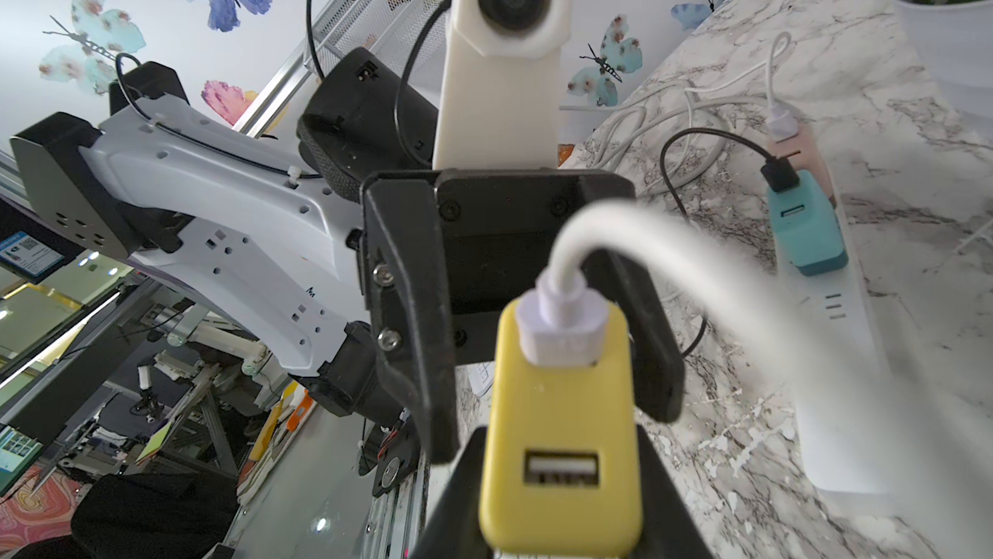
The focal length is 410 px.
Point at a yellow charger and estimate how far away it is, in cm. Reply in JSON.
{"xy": [563, 484], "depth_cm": 6.4}
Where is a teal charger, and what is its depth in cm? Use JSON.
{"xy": [805, 226], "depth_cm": 22.5}
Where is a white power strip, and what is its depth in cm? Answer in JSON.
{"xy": [833, 296], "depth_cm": 23.2}
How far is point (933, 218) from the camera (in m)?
0.245
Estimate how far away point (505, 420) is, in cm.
6.8
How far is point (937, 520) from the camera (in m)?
0.169
